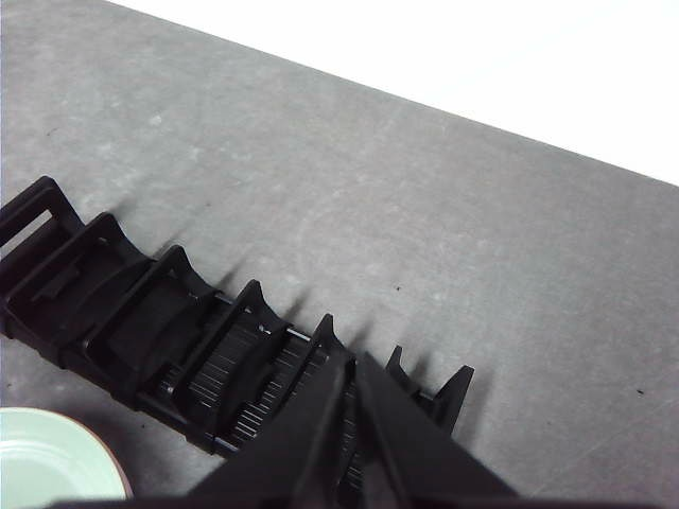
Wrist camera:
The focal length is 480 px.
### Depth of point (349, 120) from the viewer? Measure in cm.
62.2 centimeters

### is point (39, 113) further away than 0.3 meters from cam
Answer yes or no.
yes

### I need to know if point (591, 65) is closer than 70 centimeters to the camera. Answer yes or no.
yes

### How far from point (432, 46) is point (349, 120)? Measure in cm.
13.6 centimeters

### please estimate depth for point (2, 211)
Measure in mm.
387 millimeters

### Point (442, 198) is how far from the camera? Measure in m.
0.543 meters

